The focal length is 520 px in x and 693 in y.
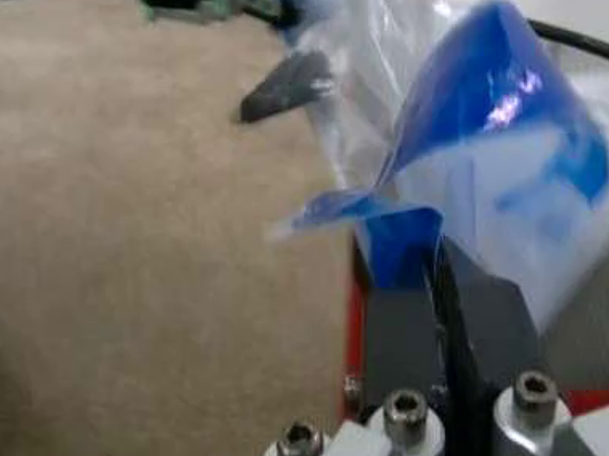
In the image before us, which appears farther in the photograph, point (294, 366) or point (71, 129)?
point (71, 129)

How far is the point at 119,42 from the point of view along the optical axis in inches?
44.98

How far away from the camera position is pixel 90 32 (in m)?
1.16

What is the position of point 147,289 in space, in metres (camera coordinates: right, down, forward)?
(-0.161, 0.049, 0.570)

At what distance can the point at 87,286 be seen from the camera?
1.855ft

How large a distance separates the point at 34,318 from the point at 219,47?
78.1 cm

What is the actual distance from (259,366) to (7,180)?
0.40 m

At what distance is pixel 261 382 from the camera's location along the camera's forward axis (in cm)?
48.5

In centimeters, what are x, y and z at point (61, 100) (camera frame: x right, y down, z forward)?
(-38.0, -15.1, 89.7)

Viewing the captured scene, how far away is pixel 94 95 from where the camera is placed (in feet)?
3.03

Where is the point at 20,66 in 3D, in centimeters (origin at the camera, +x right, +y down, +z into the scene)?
(-47.7, -20.4, 96.9)

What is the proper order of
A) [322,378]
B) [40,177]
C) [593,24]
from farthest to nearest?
[40,177] > [593,24] > [322,378]

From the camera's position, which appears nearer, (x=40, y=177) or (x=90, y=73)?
(x=40, y=177)

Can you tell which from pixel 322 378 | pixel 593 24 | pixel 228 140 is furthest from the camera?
pixel 228 140

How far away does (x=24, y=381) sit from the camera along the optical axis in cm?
46.7

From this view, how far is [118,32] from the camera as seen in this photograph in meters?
1.19

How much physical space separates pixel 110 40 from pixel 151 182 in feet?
1.65

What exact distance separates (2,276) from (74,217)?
0.11 metres

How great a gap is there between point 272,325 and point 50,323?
8.06 inches

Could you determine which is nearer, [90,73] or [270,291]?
[270,291]

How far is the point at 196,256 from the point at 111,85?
1.472 feet

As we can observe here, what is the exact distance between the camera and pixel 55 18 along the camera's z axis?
1.20 m

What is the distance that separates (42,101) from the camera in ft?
2.89
